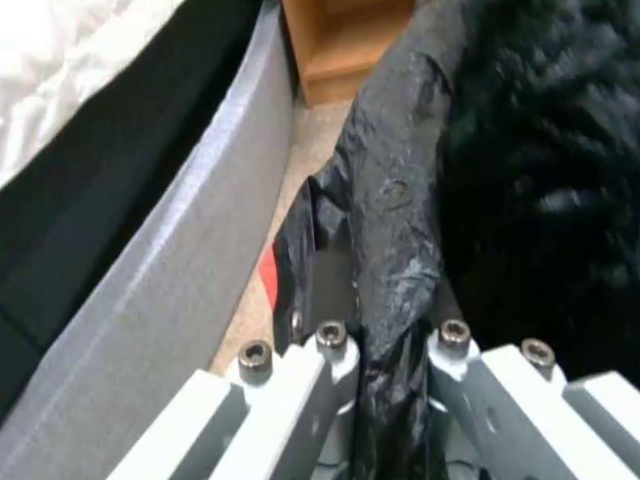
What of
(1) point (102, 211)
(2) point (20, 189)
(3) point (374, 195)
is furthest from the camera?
(1) point (102, 211)

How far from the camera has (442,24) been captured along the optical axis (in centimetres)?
13.3

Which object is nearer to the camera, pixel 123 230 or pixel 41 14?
pixel 41 14

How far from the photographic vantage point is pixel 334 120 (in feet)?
2.919

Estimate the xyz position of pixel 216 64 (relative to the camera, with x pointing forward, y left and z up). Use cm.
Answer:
(65.7, 17.6, 22.4)

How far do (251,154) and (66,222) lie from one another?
0.311 m

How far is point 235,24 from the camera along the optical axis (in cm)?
73.8

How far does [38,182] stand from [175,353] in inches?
8.62

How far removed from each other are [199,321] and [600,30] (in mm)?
508

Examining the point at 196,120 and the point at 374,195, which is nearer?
the point at 374,195

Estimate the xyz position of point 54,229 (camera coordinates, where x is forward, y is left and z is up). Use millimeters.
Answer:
(397, 272, 8)

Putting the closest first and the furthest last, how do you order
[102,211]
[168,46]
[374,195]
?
[374,195]
[102,211]
[168,46]

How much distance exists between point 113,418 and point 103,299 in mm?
101

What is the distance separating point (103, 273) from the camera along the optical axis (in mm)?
453

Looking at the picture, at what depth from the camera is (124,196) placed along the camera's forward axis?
18.67 inches

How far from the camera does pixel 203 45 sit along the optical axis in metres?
0.624

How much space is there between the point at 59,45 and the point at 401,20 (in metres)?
0.790

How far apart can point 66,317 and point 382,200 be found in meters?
0.430

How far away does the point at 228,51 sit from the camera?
0.703 metres

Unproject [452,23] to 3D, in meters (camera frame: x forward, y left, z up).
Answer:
(0.134, -0.047, 0.057)

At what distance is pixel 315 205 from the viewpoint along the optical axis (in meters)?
0.134

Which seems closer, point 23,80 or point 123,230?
point 23,80

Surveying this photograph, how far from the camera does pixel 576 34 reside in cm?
15.5
